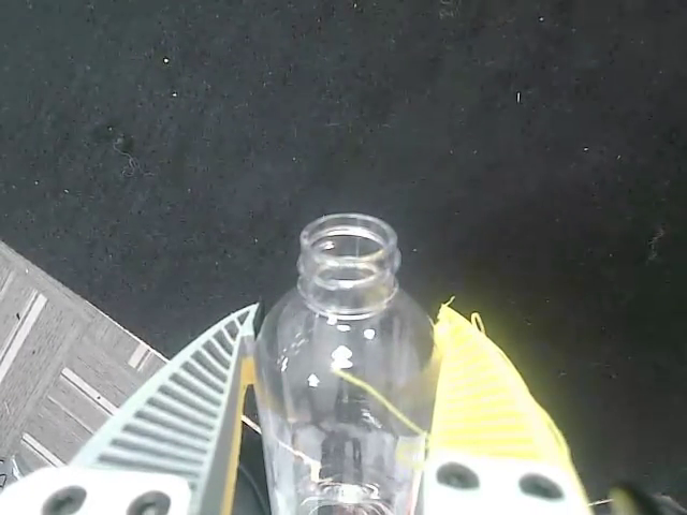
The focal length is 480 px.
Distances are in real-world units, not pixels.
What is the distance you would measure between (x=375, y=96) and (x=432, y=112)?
0.080 feet

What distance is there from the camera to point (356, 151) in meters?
0.20

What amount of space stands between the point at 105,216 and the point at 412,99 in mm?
148

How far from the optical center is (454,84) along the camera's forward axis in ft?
0.64

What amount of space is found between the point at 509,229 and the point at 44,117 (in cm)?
20.8

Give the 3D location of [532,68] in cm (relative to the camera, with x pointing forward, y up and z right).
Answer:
(19.0, 7.3, 7.4)

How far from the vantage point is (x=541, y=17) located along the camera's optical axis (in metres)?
0.19

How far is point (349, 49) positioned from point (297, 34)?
0.02 meters

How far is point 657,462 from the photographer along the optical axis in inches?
7.73

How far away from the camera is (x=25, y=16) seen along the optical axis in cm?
20.4

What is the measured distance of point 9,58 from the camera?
8.34 inches

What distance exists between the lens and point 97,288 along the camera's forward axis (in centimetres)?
23.7

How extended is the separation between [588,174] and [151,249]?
0.19 meters

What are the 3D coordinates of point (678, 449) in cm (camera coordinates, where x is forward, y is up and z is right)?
(19.3, -7.7, 13.4)

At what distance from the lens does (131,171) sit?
216 mm

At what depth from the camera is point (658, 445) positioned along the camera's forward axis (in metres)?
0.20

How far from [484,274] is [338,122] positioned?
0.291 ft

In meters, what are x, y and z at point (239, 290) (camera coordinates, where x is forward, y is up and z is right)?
(0.227, -0.016, -0.048)
